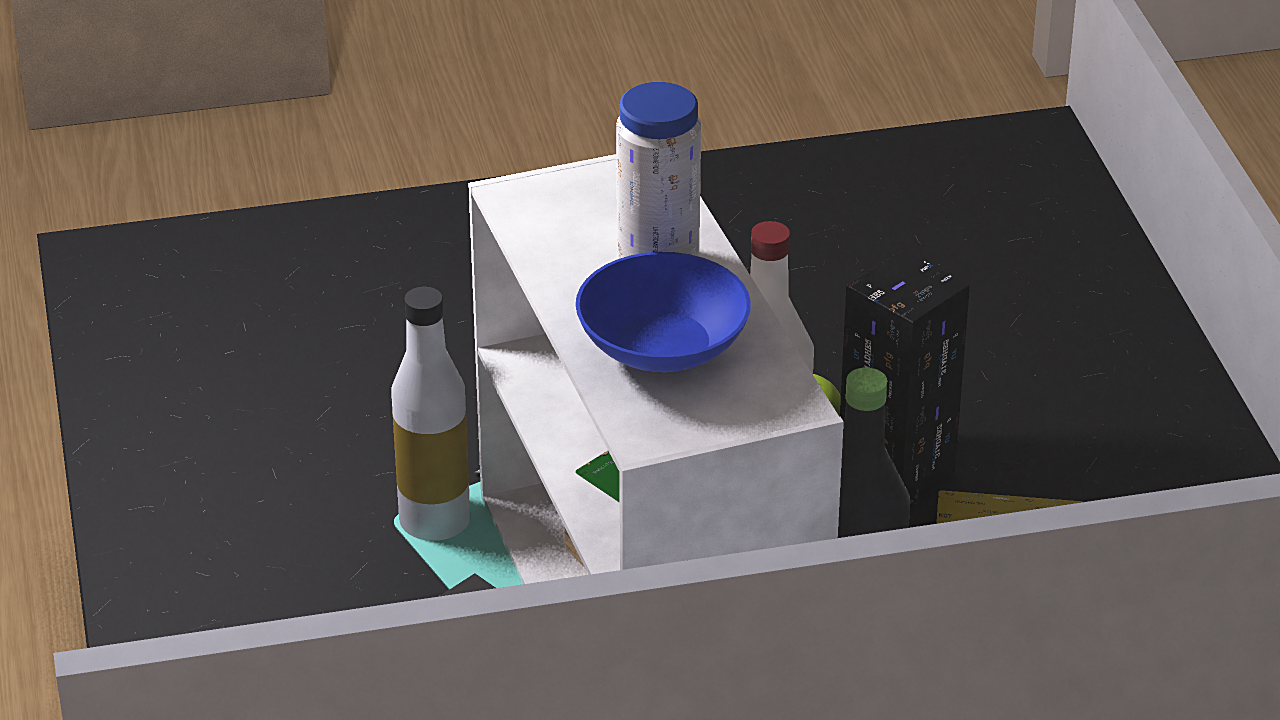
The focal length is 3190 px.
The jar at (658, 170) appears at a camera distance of 7.6 feet.
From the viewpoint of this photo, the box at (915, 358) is 8.5 feet away.
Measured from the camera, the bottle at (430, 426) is 8.5 feet away.
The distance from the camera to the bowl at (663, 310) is 7.8 feet.
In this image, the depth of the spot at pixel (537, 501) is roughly 8.8 feet.
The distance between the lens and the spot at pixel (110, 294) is 9.6 feet.
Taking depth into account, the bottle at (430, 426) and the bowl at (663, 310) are 1.0 feet apart.
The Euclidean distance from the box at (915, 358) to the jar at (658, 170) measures 1.2 feet.
